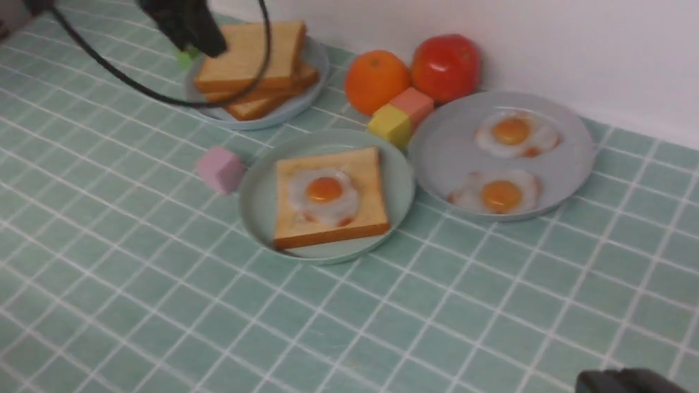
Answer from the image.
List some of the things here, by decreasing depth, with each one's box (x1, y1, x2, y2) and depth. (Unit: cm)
light blue plate: [184, 37, 330, 130]; 82.2 cm
bread slice: [204, 61, 319, 105]; 76.3 cm
bread slice: [224, 67, 319, 121]; 75.1 cm
orange fruit: [345, 50, 411, 115]; 71.0 cm
pink cube: [390, 87, 435, 129]; 70.3 cm
gray plate: [409, 92, 594, 221]; 69.6 cm
green plate: [238, 129, 415, 264]; 69.0 cm
yellow block: [368, 103, 413, 149]; 69.0 cm
fried egg: [475, 111, 560, 159]; 68.5 cm
red apple: [411, 34, 481, 104]; 68.3 cm
pink cube: [197, 146, 245, 195]; 68.3 cm
fried egg: [288, 167, 360, 227]; 64.4 cm
fried egg: [447, 169, 541, 214]; 63.6 cm
bread slice: [274, 147, 391, 250]; 63.3 cm

